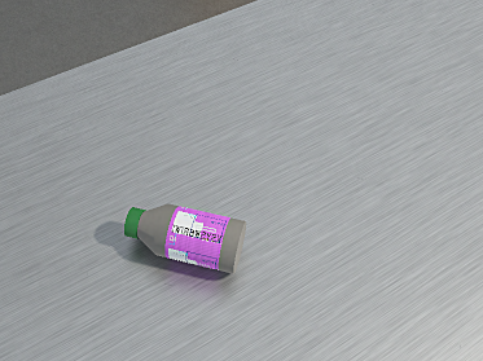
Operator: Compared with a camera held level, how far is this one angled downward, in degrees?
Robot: 50°
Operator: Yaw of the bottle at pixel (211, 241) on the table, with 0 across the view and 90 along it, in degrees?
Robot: 13°
